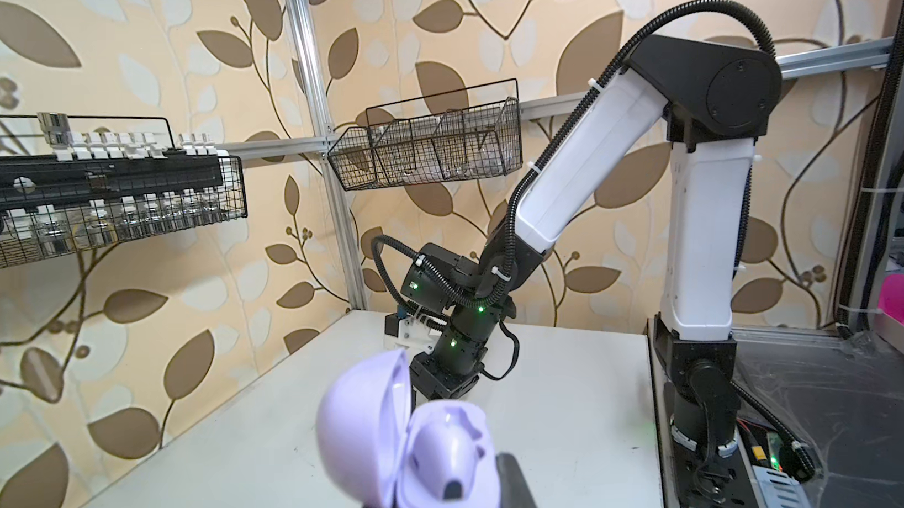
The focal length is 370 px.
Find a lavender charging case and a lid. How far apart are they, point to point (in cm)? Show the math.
Lavender charging case: at (415, 462), depth ≈ 8.4 cm
Lid: at (364, 409), depth ≈ 8.2 cm
Difference in the image plane ≈ 1.7 cm
Depth difference = 8.4 - 8.2 = 0.2 cm
Total distance = sqrt(difference in the image plane^2 + depth difference^2) = sqrt(1.7^2 + 0.2^2) = 1.7 cm
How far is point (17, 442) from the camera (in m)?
0.470
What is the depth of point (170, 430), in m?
0.627
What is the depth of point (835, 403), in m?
0.480
